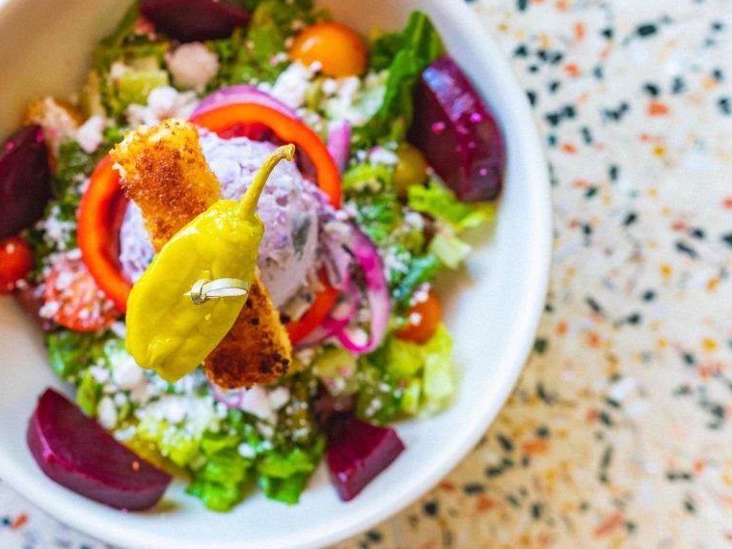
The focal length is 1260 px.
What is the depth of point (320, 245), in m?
0.439
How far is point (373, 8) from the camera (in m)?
0.456
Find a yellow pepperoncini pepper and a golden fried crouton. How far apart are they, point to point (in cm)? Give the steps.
Yellow pepperoncini pepper: at (198, 284), depth ≈ 34.3 cm
Golden fried crouton: at (173, 207), depth ≈ 37.7 cm
Offset in the image plane ≈ 2.3 cm
Depth offset = 37.7 - 34.3 = 3.4 cm
Total distance = √(offset in the image plane² + depth offset²) = √(2.3² + 3.4²) = 4.1 cm
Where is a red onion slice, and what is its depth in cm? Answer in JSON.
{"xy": [241, 98], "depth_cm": 44.4}
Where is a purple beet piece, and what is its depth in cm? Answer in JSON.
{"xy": [457, 133], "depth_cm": 43.7}
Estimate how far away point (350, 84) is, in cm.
45.6
